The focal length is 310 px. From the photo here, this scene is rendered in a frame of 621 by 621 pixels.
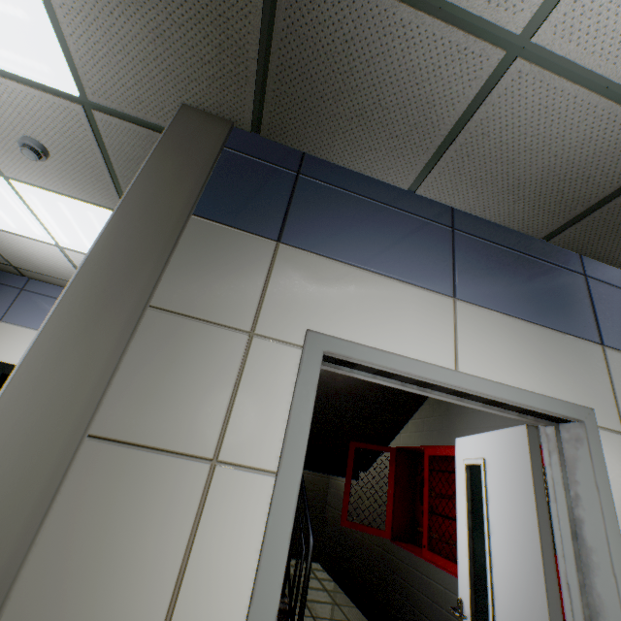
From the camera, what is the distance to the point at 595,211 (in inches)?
72.4

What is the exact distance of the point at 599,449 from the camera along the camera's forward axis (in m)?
1.51

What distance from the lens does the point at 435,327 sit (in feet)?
5.22

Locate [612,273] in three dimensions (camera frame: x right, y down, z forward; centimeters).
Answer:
(211, -26, 217)

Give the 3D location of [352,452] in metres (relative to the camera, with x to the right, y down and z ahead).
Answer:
(0.58, 1.95, 4.25)

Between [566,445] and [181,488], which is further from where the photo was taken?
[566,445]

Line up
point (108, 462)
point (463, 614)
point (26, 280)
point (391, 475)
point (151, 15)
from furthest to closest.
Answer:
point (26, 280) → point (391, 475) → point (463, 614) → point (151, 15) → point (108, 462)

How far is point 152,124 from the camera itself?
6.19ft

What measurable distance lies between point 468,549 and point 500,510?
0.51 m

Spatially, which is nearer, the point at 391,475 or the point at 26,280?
the point at 391,475

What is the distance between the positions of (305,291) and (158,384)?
73 cm

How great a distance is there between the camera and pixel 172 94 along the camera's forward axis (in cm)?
168

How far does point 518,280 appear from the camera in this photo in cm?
189

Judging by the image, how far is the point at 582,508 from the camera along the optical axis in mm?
1453

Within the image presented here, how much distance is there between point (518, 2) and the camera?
1141 millimetres

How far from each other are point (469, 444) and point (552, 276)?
1357 mm

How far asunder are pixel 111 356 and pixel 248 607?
0.94 m

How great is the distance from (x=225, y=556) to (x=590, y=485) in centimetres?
164

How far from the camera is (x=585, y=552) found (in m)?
1.40

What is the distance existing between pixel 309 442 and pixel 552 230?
4221 millimetres

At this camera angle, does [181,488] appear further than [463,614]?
No

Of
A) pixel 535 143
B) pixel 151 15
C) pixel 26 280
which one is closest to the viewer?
pixel 151 15

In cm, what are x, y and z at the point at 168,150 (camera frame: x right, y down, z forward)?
(-71, -80, 156)
